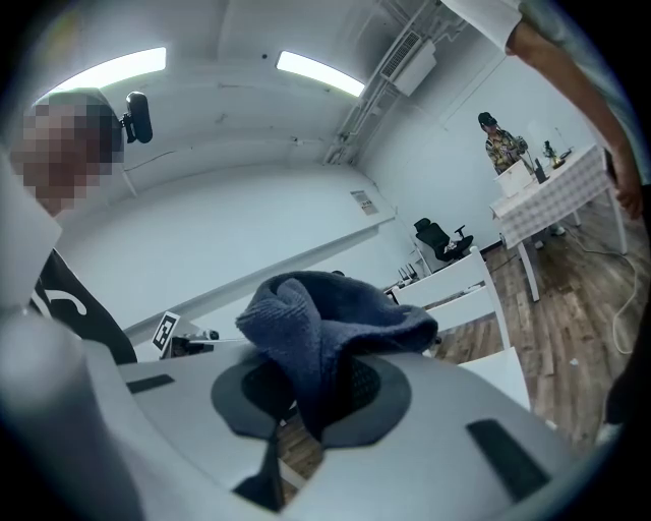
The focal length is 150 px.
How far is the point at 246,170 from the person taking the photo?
1.89 metres

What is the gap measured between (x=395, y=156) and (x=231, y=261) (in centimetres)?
320.1

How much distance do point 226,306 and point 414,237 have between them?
3269 millimetres

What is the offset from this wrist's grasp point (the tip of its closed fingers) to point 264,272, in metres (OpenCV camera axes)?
(-0.556, 0.067, 1.481)

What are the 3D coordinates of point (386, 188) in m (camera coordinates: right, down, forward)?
(1.399, -1.487, 2.858)

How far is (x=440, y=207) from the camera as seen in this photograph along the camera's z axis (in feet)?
7.09

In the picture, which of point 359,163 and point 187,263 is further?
point 359,163

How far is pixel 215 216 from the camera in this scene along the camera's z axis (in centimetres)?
148.2

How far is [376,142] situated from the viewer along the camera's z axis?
254.5 centimetres

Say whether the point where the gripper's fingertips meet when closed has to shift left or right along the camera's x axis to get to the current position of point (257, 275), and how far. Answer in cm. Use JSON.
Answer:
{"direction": "left", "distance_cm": 61.9}

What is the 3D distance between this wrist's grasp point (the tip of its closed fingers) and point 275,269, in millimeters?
1650

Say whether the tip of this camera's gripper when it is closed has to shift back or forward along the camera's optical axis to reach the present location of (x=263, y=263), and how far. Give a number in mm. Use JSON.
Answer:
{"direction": "forward", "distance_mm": 1413}

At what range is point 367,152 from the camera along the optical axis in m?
2.78

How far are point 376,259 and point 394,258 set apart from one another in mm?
438

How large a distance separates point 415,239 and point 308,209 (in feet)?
7.19

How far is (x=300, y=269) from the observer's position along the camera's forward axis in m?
1.82

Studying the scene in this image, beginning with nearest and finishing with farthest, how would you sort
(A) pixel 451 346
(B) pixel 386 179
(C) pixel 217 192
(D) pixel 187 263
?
(A) pixel 451 346, (D) pixel 187 263, (C) pixel 217 192, (B) pixel 386 179

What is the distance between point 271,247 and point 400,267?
216.2cm

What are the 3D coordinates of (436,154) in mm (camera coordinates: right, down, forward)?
(1944, -1748, 1852)

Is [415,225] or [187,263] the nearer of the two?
[187,263]

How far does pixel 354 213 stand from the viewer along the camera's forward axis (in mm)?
2394

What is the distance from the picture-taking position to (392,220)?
9.517 feet

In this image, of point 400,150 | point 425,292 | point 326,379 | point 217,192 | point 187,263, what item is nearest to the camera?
point 326,379

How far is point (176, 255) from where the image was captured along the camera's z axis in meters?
1.18

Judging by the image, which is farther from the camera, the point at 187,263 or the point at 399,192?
the point at 399,192

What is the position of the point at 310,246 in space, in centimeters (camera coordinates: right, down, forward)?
(-8.7, -16.7, 181.5)

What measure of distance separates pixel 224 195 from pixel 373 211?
2.39 meters
